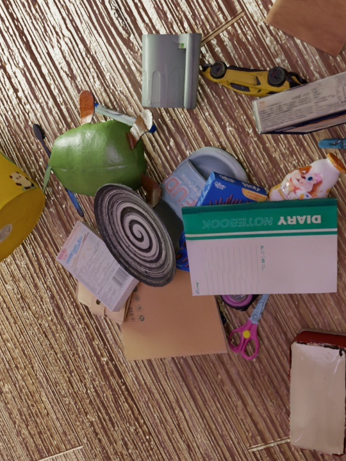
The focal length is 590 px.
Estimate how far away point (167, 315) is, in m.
0.972
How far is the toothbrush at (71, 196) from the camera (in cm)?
105.1
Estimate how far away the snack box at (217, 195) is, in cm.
85.8
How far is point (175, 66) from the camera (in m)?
0.812
